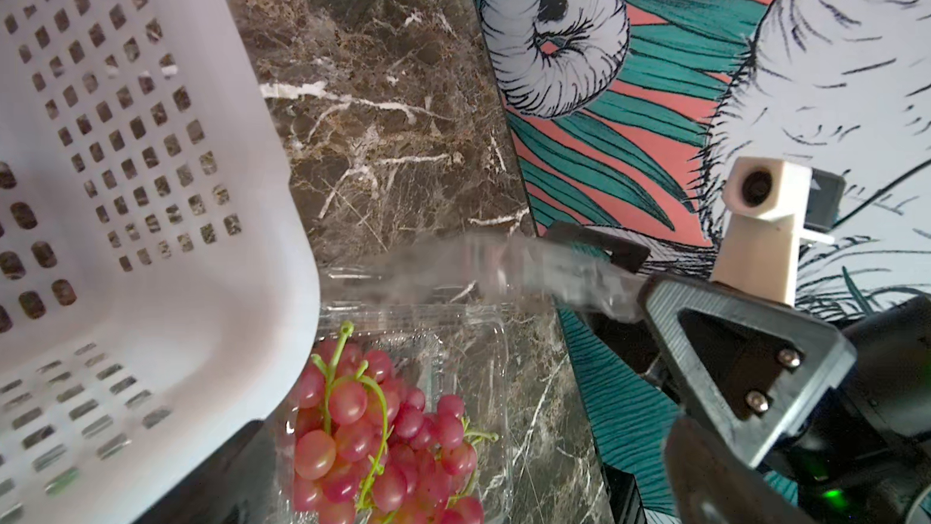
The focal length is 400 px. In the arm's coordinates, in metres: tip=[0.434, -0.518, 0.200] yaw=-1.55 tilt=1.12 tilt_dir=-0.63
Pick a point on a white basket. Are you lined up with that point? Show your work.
White basket: at (40, 452)
Where the gripper would land if lowered straight down: (193, 398)
Offset right in the picture: about -0.060 m
Offset up in the picture: about -0.005 m
Picture right, in the arm's axes = (cos(yaw), sin(yaw)) = (cos(-1.55), sin(-1.55)) = (0.021, -1.000)
Picture up, in the arm's axes = (-sin(yaw), cos(yaw)) = (1.000, 0.021)
Move = offset right * picture right + offset up * picture up = -0.060 * (0.021, -1.000) + (-0.005) * (1.000, 0.021) = (-0.006, 0.060) m
New position = tip + move = (0.434, -0.518) + (-0.006, 0.060) = (0.428, -0.458) m
Length of the move = sqrt((-0.006)^2 + 0.060^2) = 0.060 m
Lined up (within 0.02 m)? 0.060 >= 0.02, so no
